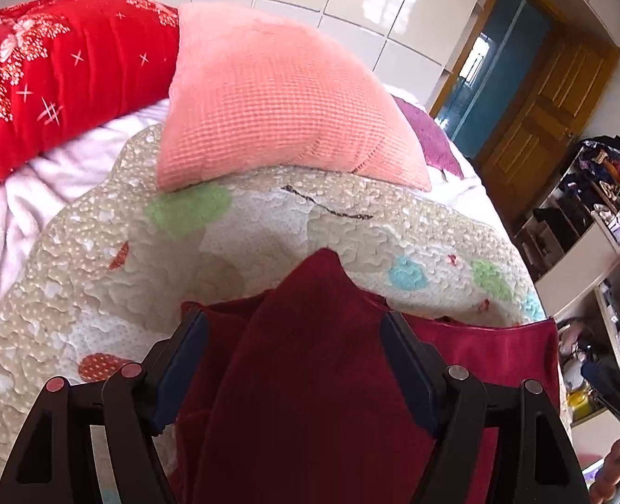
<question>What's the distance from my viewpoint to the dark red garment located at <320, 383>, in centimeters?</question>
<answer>16.9 centimetres.</answer>
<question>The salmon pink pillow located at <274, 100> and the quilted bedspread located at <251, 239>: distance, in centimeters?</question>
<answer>14.9 centimetres.</answer>
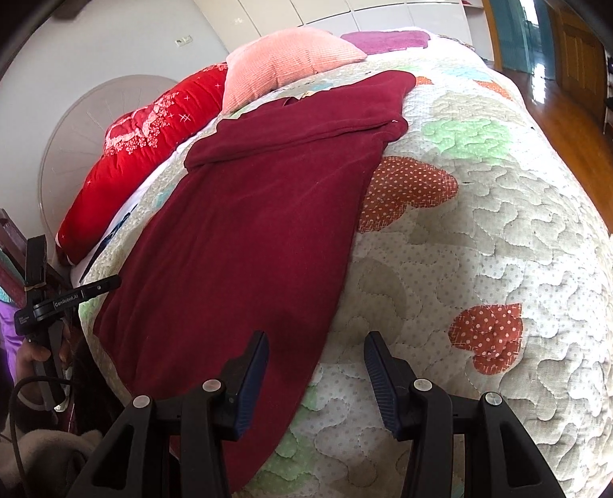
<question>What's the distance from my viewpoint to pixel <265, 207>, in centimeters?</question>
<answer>21.2 centimetres.</answer>
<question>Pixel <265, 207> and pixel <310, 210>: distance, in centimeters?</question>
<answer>5.1 centimetres.</answer>
